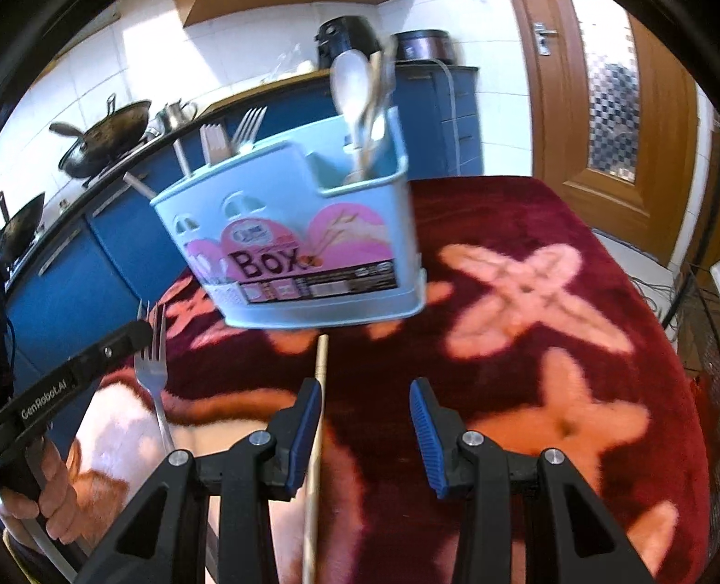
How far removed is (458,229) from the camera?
27.8 cm

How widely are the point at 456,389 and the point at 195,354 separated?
0.22m

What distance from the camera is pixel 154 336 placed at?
152 millimetres

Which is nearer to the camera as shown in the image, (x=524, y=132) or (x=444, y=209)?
(x=444, y=209)

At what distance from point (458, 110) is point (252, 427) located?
1407 mm

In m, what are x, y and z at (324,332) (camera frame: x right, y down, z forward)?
(-0.027, 0.030, 0.211)

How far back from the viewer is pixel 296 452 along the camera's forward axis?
0.07 meters

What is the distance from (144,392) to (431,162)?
119.7cm

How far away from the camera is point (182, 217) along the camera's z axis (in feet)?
0.57

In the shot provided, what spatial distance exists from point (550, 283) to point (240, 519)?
0.24 meters

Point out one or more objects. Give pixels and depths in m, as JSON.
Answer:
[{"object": "pale blue utensil box", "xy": [289, 243], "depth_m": 0.170}, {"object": "wooden chopstick", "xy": [314, 475], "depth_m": 0.123}, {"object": "fork", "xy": [154, 363], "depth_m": 0.144}]

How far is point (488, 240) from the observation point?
252mm

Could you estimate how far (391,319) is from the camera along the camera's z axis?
8.15 inches

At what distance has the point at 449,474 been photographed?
62mm

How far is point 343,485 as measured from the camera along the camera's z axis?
11.7cm

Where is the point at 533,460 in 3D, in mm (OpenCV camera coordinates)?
(54, 51, 63)

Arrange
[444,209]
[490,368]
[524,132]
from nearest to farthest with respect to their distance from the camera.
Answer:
[490,368] → [444,209] → [524,132]

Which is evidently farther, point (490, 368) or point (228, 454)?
point (490, 368)
